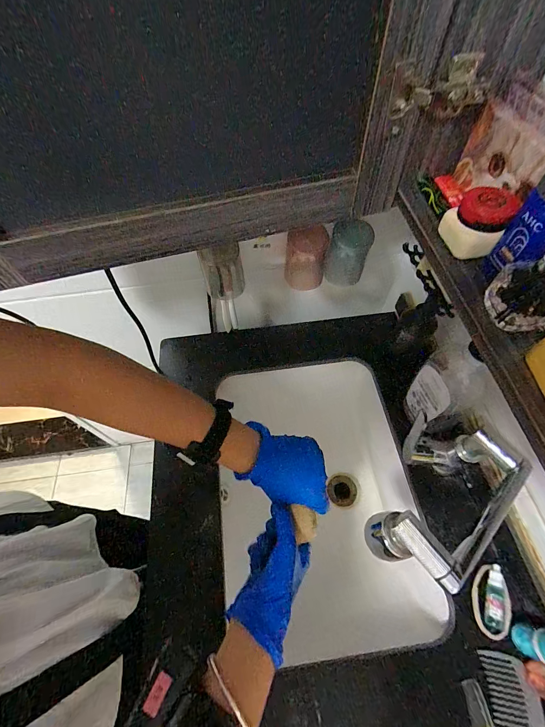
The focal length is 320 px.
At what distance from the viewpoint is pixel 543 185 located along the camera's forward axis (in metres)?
0.251

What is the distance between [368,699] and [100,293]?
0.754m

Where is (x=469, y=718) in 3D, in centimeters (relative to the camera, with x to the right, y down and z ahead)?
(23.3, 41.9, 37.3)

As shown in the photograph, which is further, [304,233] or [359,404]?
[359,404]

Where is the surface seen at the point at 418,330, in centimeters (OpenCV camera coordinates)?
(23.1, -5.3, 50.1)

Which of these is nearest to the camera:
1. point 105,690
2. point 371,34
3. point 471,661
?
point 371,34

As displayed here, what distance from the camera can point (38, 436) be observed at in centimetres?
136.6

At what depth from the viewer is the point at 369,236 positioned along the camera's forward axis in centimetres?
44.6

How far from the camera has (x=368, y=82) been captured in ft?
0.921

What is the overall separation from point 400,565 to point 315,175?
23.42 inches

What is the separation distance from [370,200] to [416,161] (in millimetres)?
61

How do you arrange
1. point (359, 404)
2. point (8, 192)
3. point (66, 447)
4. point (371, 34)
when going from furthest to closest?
1. point (66, 447)
2. point (359, 404)
3. point (8, 192)
4. point (371, 34)

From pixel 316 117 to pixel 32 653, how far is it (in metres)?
0.567

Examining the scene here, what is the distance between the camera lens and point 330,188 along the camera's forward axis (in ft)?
1.201

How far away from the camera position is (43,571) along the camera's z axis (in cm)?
35.2

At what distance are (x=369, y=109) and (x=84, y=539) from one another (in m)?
0.622

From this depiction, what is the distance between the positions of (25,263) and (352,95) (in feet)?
1.238

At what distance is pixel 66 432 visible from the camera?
138.6 centimetres

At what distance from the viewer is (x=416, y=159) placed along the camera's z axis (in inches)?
14.28

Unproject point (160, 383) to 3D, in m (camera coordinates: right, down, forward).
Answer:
(-0.120, 0.022, 0.338)

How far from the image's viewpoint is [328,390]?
65.8cm

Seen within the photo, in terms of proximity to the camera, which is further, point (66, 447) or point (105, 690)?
point (66, 447)

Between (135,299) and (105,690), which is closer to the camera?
(105,690)
